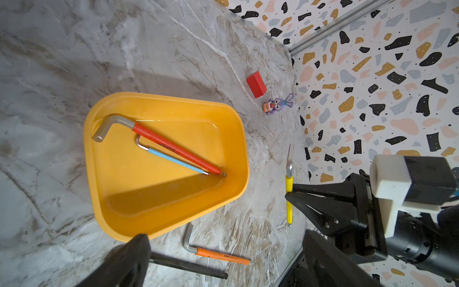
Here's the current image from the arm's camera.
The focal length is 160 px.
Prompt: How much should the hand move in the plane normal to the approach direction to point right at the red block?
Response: Needs 8.1 centimeters to the right and 3.9 centimeters up to point at the red block.

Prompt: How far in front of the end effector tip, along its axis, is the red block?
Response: About 40.2 centimeters, forward only.

